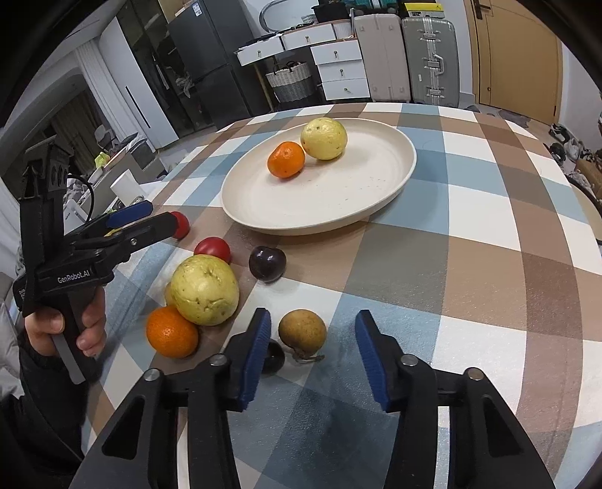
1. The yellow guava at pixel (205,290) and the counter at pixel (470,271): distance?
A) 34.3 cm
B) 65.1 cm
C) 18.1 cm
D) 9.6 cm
C
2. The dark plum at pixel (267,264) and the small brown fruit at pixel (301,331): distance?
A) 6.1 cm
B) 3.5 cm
A
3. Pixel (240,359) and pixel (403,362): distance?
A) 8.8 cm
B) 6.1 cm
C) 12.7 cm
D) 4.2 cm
B
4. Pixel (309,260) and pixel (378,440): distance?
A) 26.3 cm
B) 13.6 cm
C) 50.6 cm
B
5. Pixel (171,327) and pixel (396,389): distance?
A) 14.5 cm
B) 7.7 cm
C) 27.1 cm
A
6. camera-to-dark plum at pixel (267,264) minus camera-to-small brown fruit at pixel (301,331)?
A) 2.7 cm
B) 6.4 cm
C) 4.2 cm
C
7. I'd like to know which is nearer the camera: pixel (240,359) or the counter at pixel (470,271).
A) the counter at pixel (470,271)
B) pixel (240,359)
B
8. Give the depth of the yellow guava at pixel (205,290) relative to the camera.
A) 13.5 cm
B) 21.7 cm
A
